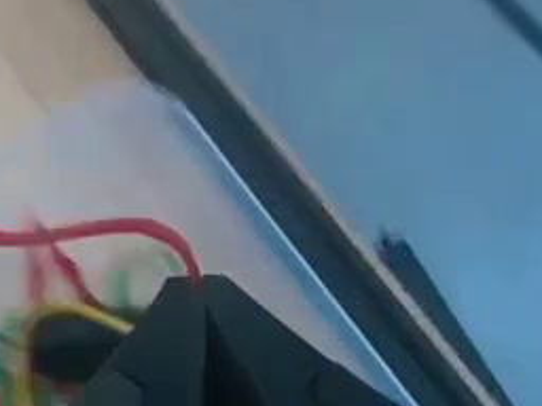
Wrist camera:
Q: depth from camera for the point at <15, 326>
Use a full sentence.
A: Looking through the camera, the point at <15, 326> is about 25.9cm away.
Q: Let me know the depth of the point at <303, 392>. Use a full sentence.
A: The point at <303, 392> sits 7.2cm from the camera.
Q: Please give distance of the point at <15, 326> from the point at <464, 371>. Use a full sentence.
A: The Euclidean distance from the point at <15, 326> to the point at <464, 371> measures 18.9cm.
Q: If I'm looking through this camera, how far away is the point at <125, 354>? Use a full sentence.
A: Measured from the camera, the point at <125, 354> is 7.7cm away.
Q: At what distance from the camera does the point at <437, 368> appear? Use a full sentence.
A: The point at <437, 368> appears at a camera distance of 30.8cm.
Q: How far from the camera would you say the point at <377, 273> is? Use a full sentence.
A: In camera coordinates, the point at <377, 273> has a depth of 32.3cm.
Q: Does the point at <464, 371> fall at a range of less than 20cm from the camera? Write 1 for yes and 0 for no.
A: 0
